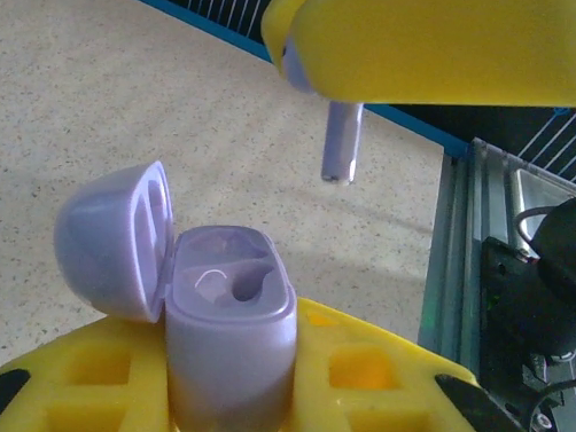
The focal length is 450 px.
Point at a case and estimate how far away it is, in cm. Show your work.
Location: (230, 305)
Edge pixels: (103, 177), (286, 413)
Size in pixels = sqrt((286 - 103)^2 + (413 - 177)^2) = 299 px
Actual size ≈ 4.5 cm
Distance from the camera = focal length * actual size / size in pixels = 450 * 4.5 / 299 = 6.8 cm
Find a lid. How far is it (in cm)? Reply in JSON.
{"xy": [115, 242], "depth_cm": 5.9}
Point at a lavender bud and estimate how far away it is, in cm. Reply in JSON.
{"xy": [342, 139], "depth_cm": 8.0}
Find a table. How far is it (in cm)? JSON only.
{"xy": [29, 93], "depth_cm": 45.6}
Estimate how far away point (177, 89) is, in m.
0.530
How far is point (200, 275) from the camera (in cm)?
6.9
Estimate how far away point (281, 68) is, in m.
0.084
